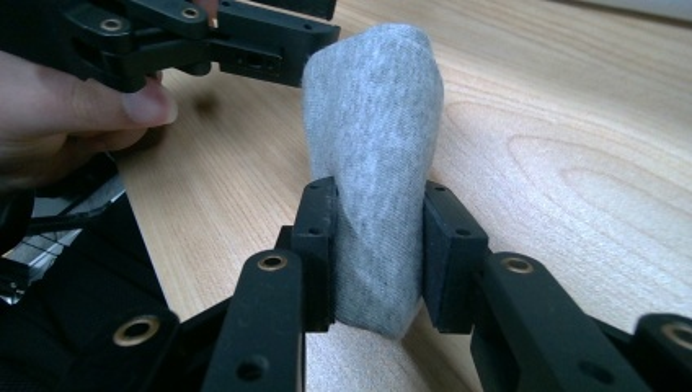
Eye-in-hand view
The picture puts pixel 288,216 at a depth of 14 centimetres.
A straight line from the sock at pixel 371,123 to pixel 356,288 would be 4 centimetres long.
The sock at pixel 371,123 appears at a camera distance of 8 centimetres.
The distance between the lens and pixel 356,288 is 8 centimetres.
The camera is separated from pixel 368,18 by 19 centimetres.
The segment joining pixel 299,356 and pixel 185,231 has a length of 13 centimetres.
